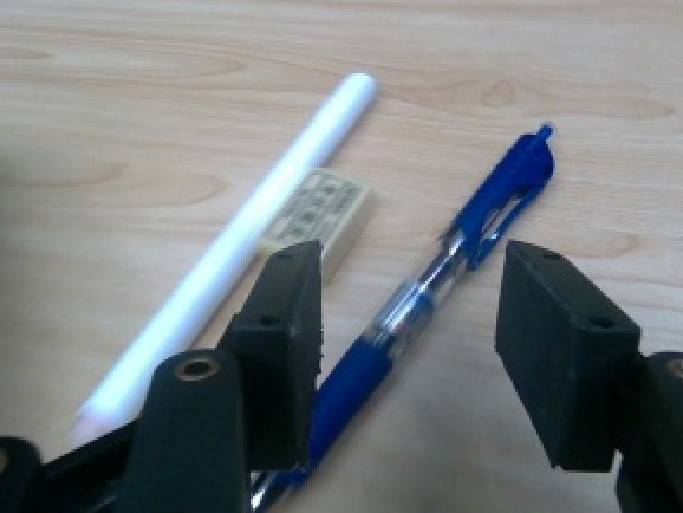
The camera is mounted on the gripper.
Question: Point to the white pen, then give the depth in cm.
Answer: (225, 256), 15.1 cm

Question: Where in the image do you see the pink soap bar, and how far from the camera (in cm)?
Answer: I can't find the pink soap bar in this picture.

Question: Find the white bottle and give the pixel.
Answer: There isn't a white bottle in this view.

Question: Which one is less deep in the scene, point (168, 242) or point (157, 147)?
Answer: Looking at point (168, 242) and point (157, 147), what sits nearer the lens is point (168, 242).

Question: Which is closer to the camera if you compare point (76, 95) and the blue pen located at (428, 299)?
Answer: Weighing point (76, 95) against the blue pen located at (428, 299) for camera distance, the nearer is the blue pen located at (428, 299).

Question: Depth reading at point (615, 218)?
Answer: Point (615, 218) appears at a camera distance of 15.1 cm.

